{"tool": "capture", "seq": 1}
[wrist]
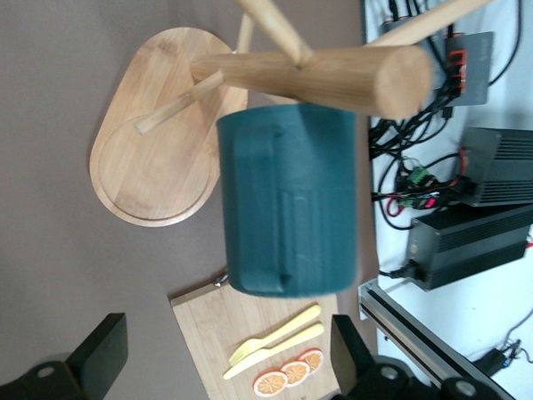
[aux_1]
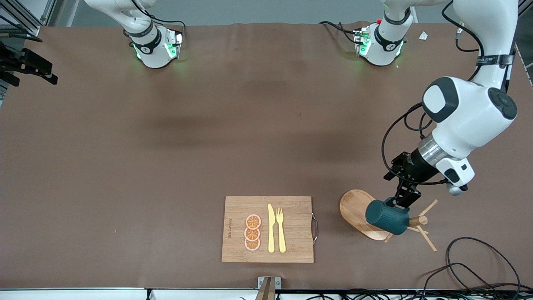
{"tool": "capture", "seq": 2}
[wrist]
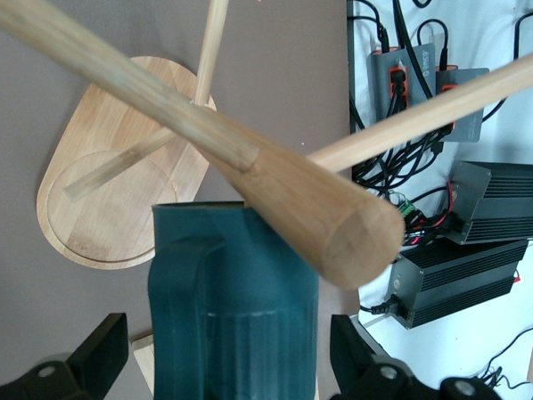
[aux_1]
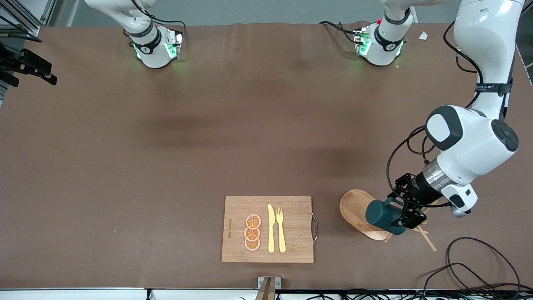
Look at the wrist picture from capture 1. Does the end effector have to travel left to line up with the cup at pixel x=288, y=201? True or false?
false

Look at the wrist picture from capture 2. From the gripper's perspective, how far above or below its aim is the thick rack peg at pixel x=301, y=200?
Aligning the fingers with the thick rack peg at pixel x=301, y=200, as seen in the wrist camera, takes a vertical move of 2.7in up.

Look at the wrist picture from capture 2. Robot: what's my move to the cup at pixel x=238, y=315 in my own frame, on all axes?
Expressed in the hand's own frame, the displacement to the cup at pixel x=238, y=315 is 0.2in right, 0.9in up and 1.2in back.

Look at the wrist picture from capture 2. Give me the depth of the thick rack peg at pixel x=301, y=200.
The distance from the camera to the thick rack peg at pixel x=301, y=200 is 3.5in.

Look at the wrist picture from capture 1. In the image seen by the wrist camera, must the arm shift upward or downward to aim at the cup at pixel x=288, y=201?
In the camera picture, the vertical way to aim at the cup at pixel x=288, y=201 is up.

